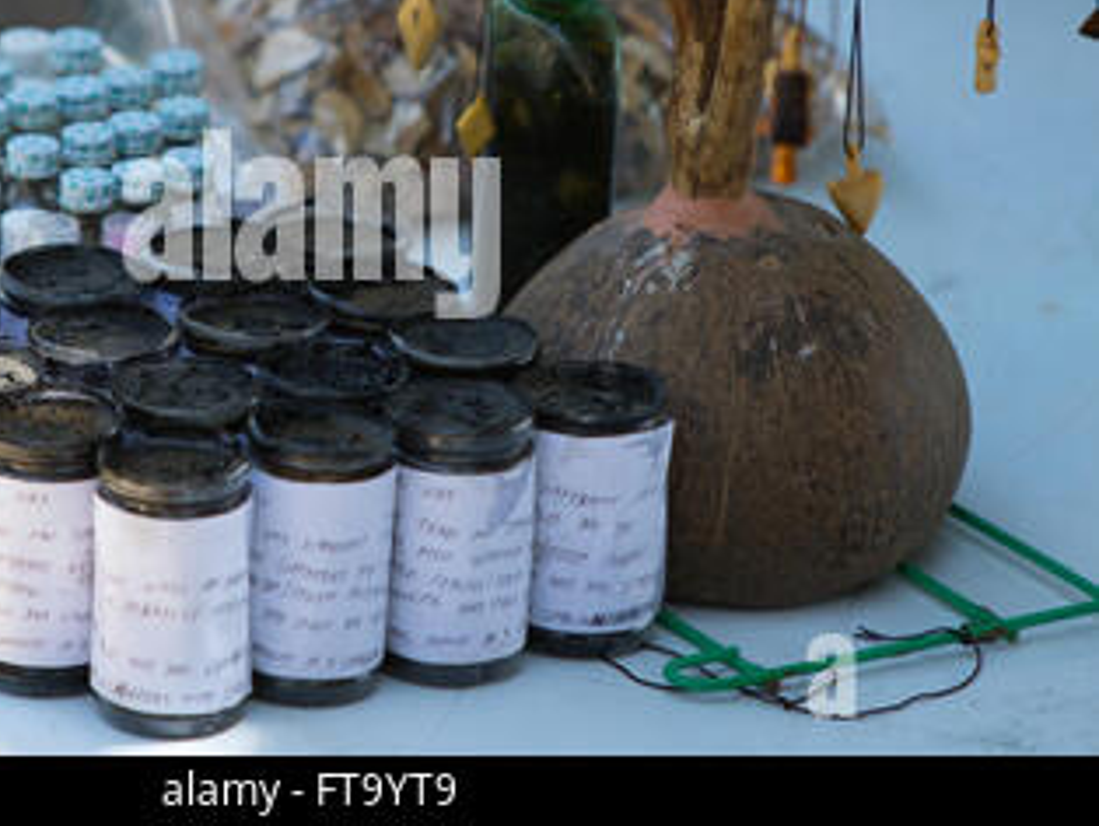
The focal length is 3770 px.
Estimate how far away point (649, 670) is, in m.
1.048
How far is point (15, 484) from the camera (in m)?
0.990
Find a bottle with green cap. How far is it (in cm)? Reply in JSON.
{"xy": [554, 89], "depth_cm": 119.3}
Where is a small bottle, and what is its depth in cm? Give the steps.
Pixel: (173, 586)
Edges: (169, 736), (173, 439)
Size in the image = √((173 - 169)² + (736 - 439)²) = 297 px
Actual size ≈ 7.8 cm
Depth = focal length × actual size / size in the image = 3770 × 7.8 / 297 = 99.0 cm
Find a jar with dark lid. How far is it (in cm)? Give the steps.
Pixel: (460, 533)
Edges: (456, 684), (467, 379)
Size in the image = √((467 - 456)² + (684 - 379)²) = 305 px
Actual size ≈ 8.2 cm
Depth = focal length × actual size / size in the image = 3770 × 8.2 / 305 = 101.4 cm
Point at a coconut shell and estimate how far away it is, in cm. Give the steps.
Pixel: (771, 393)
Edges: (614, 218), (915, 551)
Size in the image = √((915 - 614)² + (551 - 218)²) = 449 px
Actual size ≈ 12.7 cm
Depth = focal length × actual size / size in the image = 3770 × 12.7 / 449 = 106.6 cm
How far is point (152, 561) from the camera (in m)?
0.977
